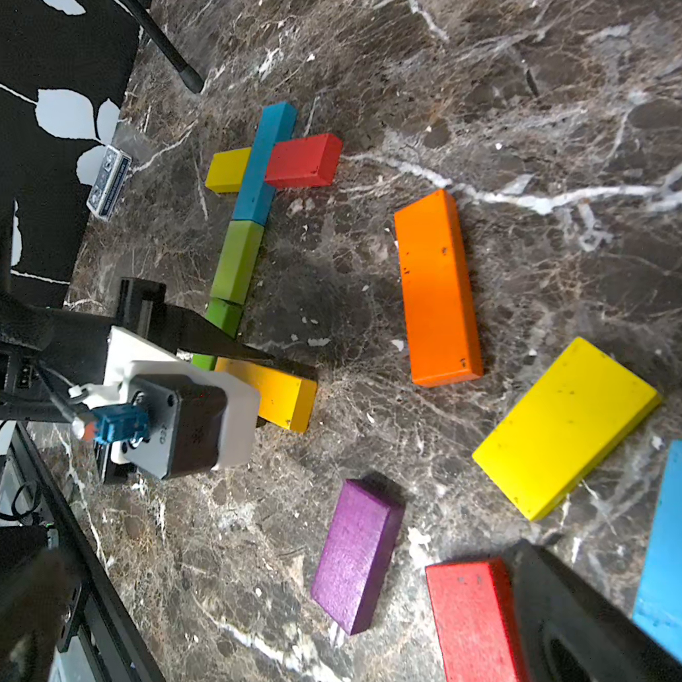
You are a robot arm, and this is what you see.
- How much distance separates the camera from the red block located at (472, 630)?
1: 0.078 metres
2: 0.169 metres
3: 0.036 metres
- 2: 0.169 metres
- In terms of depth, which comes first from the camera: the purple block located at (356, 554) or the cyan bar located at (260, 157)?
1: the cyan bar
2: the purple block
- 2: the purple block
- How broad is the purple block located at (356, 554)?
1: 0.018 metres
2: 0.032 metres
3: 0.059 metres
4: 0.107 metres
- 2: 0.032 metres
